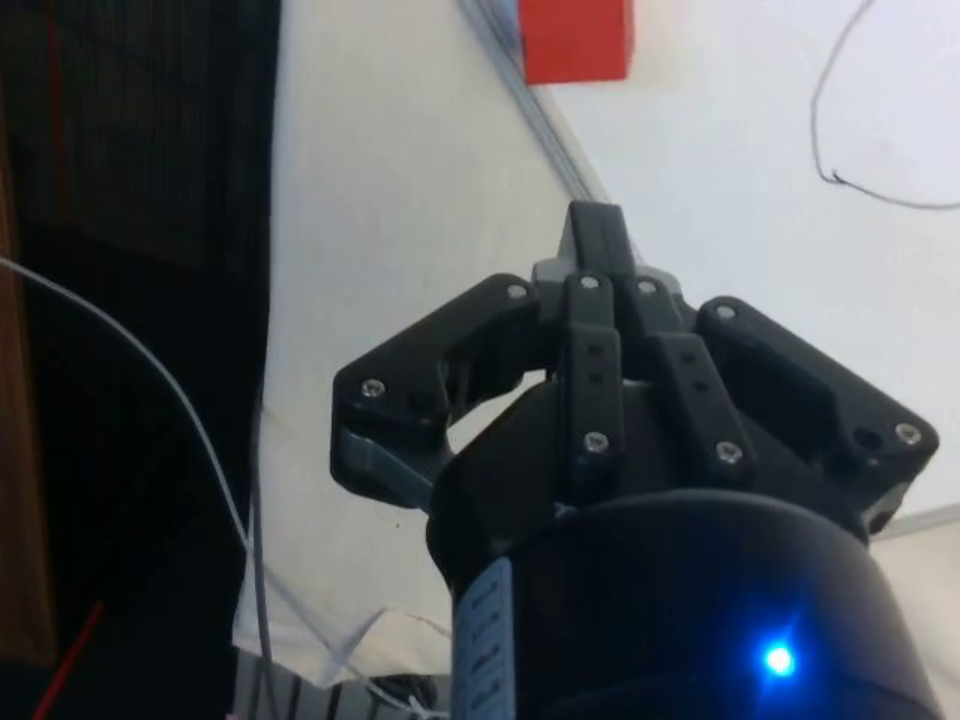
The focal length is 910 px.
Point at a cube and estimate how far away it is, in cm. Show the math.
Pixel: (576, 38)
Edge pixels: (522, 42), (635, 42)
Apparent size = 635 − 522 = 113 px
Actual size ≈ 5.3 cm
Distance from the camera = focal length × actual size ÷ apparent size = 910 × 5.3 ÷ 113 = 42.7 cm
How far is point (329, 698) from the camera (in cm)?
90.9
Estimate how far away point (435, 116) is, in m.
0.53
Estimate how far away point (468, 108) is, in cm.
51.9
